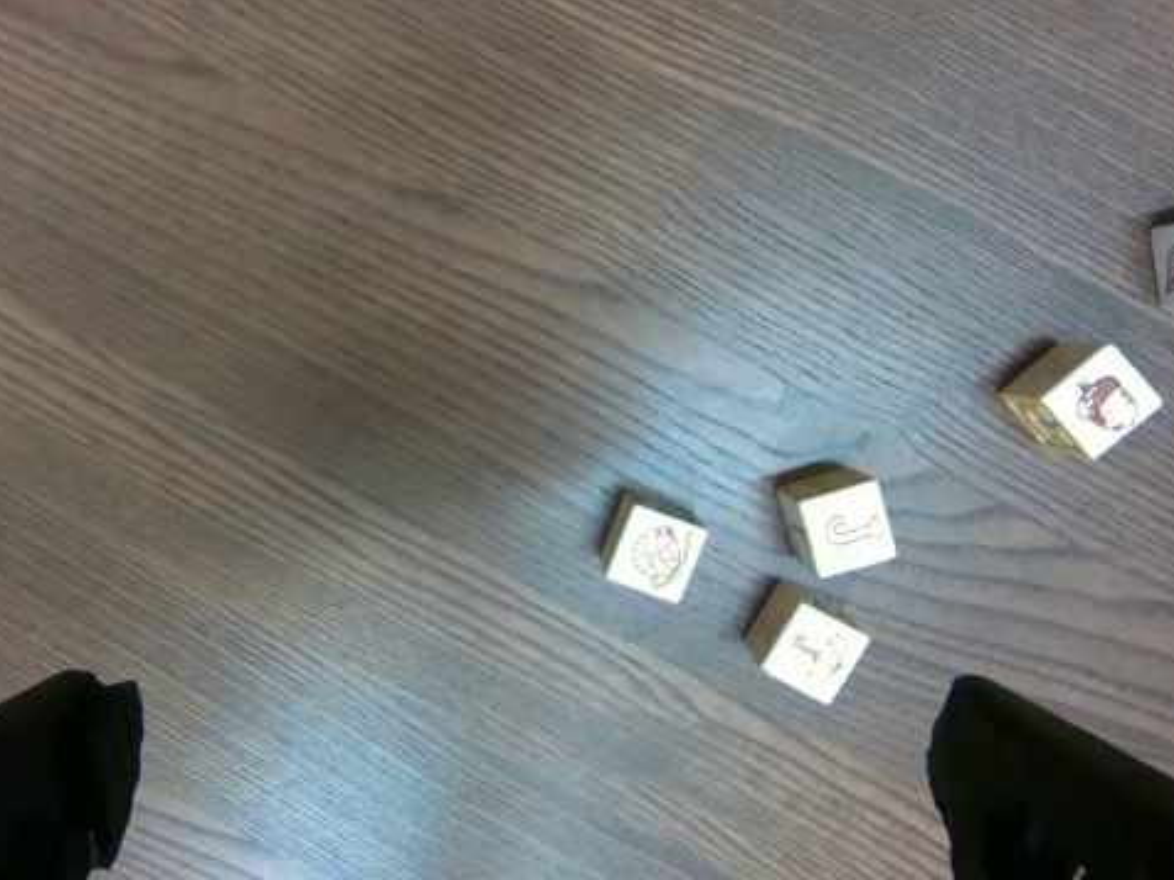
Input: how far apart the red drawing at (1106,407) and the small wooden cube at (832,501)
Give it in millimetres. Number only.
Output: 100
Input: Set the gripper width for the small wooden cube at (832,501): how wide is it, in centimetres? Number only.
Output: 3.3
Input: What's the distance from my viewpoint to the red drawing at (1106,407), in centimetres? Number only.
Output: 28.0
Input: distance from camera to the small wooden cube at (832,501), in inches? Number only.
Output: 11.4
